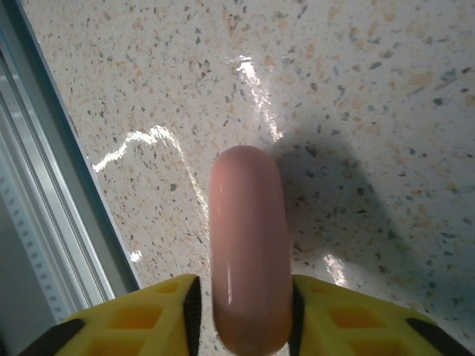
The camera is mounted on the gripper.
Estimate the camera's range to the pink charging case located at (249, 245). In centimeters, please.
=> 7.1
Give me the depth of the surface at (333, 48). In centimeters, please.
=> 8.7
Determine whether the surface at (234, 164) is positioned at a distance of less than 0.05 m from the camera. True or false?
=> False
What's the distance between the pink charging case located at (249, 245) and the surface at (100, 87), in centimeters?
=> 13.3
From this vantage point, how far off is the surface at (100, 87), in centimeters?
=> 15.6
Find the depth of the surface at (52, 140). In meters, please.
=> 0.208
